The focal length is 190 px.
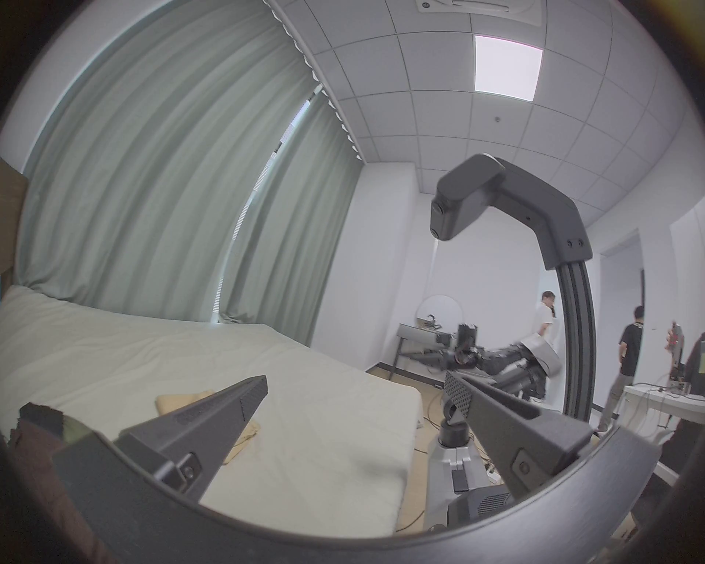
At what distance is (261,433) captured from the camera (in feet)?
1.430

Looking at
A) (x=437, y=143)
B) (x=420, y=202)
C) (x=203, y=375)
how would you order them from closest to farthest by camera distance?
(x=203, y=375)
(x=437, y=143)
(x=420, y=202)

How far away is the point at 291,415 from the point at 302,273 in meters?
1.664

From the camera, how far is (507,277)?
235.5 cm

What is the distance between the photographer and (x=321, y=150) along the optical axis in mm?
1845

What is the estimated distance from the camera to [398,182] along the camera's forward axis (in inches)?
98.89

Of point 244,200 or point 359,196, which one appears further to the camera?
point 359,196

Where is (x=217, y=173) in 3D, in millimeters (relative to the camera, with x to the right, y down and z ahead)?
(-911, -729, 1006)

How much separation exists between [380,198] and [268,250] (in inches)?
68.74

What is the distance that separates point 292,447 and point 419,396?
88.7cm

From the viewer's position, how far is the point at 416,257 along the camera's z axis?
2916 millimetres

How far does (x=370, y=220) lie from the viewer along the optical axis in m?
2.526

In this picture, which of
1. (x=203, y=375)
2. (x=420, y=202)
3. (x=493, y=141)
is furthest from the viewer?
(x=420, y=202)

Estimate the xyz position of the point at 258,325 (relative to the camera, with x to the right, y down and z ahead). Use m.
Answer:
(-0.860, 0.399, 1.609)

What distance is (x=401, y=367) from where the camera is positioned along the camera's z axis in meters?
2.581

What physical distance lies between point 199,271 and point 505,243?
3748mm

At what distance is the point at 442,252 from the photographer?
280.0 centimetres

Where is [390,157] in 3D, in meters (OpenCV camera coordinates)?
(0.564, -1.868, 2.526)

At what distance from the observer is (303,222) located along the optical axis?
6.238 ft

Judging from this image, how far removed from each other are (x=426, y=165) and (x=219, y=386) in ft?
10.580

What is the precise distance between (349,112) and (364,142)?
21.15 inches

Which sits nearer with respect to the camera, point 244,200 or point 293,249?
point 244,200

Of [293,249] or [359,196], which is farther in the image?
[359,196]
